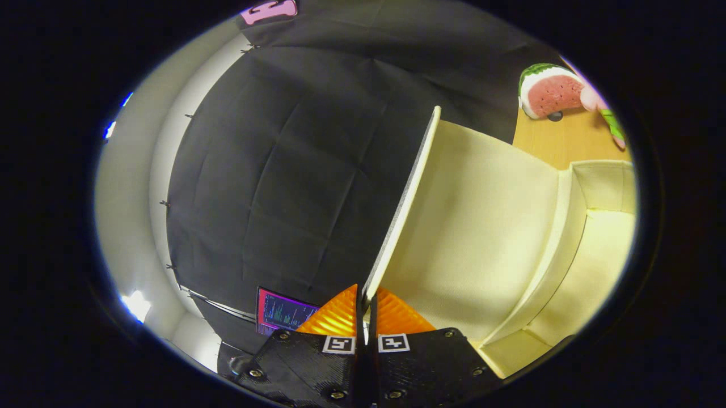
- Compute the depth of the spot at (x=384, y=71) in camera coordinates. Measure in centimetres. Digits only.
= 50
